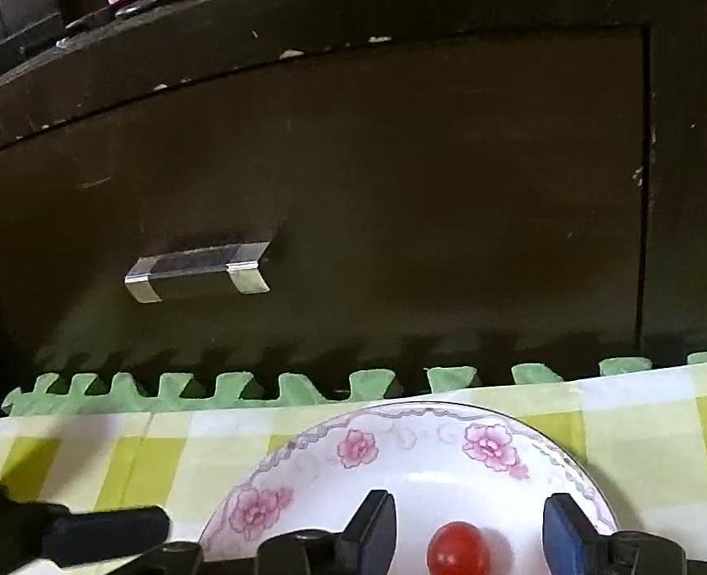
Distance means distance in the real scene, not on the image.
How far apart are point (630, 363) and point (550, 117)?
13.8 centimetres

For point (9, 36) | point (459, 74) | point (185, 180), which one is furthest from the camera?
point (9, 36)

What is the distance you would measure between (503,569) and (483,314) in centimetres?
13.1

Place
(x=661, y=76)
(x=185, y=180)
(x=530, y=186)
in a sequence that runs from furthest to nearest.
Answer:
(x=185, y=180) → (x=530, y=186) → (x=661, y=76)

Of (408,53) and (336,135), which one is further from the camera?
(336,135)

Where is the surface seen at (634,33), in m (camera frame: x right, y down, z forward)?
(0.103, -0.102, 0.202)

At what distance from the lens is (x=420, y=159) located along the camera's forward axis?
10.39 inches

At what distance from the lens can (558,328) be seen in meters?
0.297

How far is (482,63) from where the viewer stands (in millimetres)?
229

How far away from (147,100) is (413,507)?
0.233 m

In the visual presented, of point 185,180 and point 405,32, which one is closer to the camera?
point 405,32

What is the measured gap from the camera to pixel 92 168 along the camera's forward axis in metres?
0.314

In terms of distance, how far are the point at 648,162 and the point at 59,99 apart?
0.956 ft

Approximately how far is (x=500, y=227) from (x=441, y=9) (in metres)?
0.105

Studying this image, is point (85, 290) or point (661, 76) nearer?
point (661, 76)

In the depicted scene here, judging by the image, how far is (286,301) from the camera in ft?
1.099

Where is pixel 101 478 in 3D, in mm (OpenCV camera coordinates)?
(-163, 113, 345)

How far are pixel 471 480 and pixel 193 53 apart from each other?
0.757 feet

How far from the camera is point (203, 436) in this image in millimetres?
347

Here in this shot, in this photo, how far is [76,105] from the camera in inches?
11.31

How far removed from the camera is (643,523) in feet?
0.734

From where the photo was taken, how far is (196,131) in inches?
11.17

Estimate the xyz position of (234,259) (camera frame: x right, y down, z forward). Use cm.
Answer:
(-6.2, -1.5, 31.0)
